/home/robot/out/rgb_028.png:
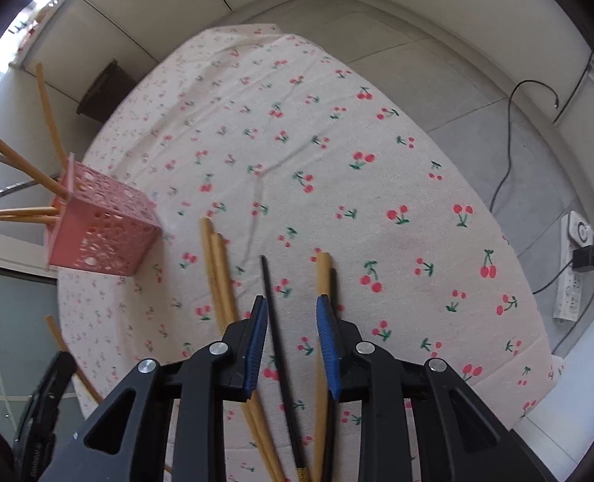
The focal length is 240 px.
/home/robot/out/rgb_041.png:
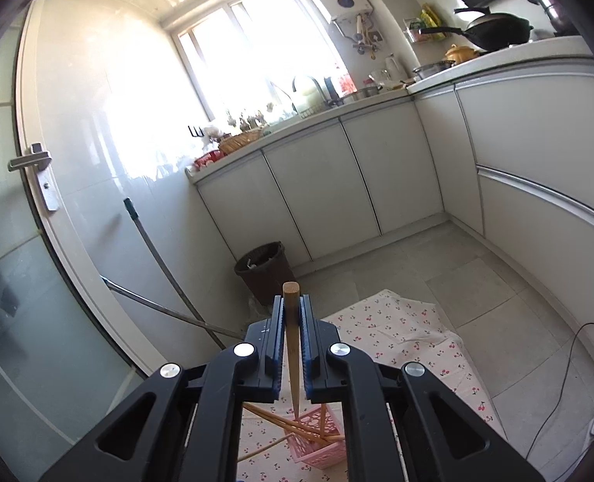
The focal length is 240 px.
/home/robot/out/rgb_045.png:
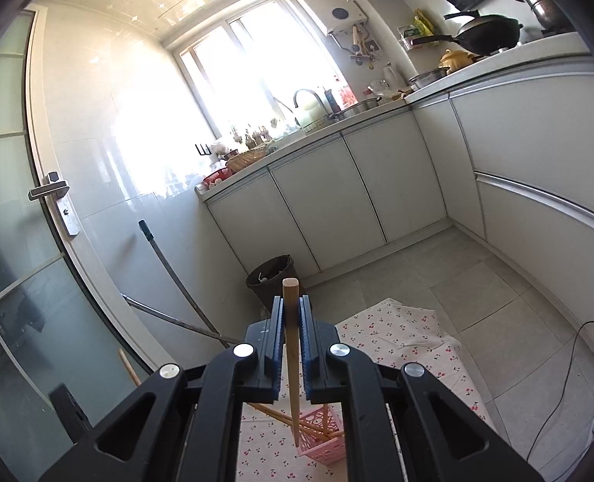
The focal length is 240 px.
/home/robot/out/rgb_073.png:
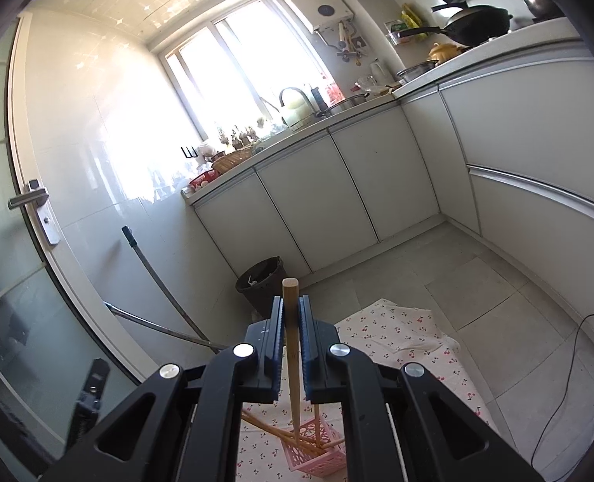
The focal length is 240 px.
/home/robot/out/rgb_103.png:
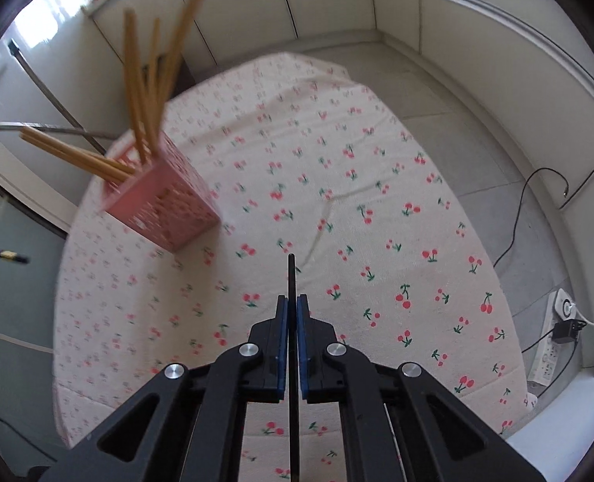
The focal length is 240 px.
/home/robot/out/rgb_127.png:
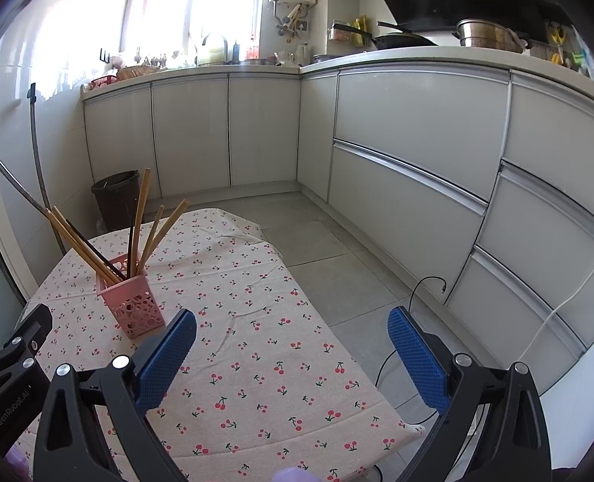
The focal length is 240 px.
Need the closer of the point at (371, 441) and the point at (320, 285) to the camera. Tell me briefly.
The point at (371, 441) sits closer.
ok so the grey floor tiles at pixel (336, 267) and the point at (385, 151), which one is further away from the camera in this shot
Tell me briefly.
The grey floor tiles at pixel (336, 267) is deeper.
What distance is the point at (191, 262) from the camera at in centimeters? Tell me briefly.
That's 43.4 cm.
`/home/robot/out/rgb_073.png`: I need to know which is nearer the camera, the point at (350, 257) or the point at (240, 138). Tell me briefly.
The point at (350, 257) sits closer.
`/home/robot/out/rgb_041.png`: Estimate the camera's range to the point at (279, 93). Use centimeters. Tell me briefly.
Around 150.8 cm.
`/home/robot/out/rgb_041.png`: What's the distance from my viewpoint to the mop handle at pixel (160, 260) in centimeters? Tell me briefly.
Roughly 64.9 cm.
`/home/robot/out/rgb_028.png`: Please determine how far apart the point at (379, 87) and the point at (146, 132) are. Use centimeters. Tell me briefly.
About 49.0 cm.
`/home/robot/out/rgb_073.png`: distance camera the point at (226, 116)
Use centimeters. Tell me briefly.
162.4 cm.
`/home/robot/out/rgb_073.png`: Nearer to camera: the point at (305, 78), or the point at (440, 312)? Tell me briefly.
The point at (440, 312), it seems.
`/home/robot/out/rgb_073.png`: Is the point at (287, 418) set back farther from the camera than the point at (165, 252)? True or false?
False.
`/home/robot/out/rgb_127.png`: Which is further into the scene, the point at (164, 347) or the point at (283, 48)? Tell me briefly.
The point at (283, 48).
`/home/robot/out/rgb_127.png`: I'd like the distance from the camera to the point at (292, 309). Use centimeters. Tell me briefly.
It's 35.7 cm away.
